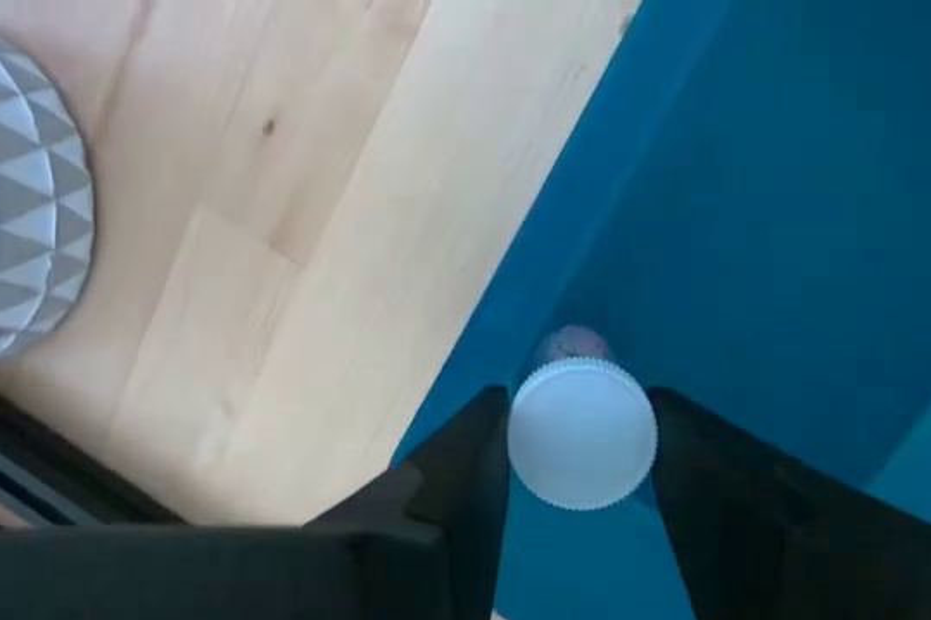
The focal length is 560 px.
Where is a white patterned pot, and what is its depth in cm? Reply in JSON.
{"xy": [23, 206], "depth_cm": 17.2}
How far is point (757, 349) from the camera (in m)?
0.164
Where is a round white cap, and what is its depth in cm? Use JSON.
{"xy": [581, 437], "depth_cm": 10.0}
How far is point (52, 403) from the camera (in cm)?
21.5
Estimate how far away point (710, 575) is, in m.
0.078
